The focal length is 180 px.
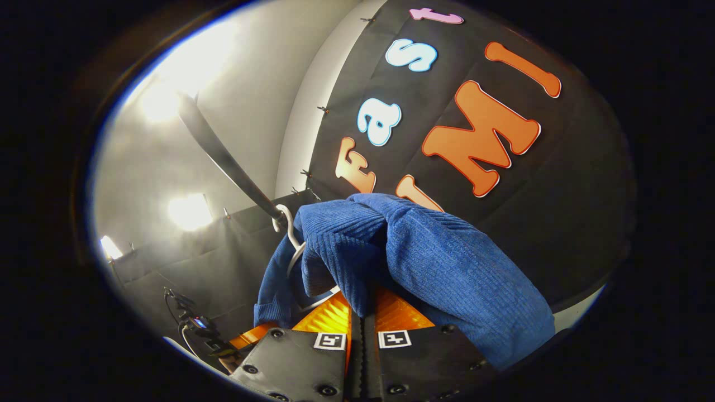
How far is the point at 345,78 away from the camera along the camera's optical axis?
76.9 centimetres

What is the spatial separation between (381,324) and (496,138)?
60.9 centimetres

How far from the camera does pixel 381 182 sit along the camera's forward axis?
2.688ft

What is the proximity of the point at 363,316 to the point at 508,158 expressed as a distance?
0.603 metres

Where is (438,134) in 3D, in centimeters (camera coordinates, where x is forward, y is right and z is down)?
(55.2, 28.2, -28.6)

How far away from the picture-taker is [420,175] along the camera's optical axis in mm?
663

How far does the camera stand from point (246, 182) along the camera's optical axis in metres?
0.184

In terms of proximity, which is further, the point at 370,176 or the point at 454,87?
the point at 370,176

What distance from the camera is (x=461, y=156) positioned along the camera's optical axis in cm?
51.9

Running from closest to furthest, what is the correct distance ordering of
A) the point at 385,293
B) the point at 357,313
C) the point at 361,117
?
1. the point at 357,313
2. the point at 385,293
3. the point at 361,117

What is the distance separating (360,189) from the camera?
3.033 feet

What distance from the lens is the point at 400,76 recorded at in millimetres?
543

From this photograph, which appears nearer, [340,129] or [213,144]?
[213,144]

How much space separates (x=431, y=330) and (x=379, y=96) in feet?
2.881

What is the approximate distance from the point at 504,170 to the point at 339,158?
819mm

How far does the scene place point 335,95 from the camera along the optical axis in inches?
34.48

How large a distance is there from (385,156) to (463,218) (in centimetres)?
44.5

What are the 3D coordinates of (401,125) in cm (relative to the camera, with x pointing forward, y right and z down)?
(65.0, 17.3, -37.0)

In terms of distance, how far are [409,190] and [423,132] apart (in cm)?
27.6

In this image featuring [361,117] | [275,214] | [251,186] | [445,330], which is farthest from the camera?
[361,117]

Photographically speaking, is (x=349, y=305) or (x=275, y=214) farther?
(x=275, y=214)

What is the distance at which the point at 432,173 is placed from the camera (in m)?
0.628

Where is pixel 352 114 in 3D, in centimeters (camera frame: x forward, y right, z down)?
(83.0, -3.8, -53.9)
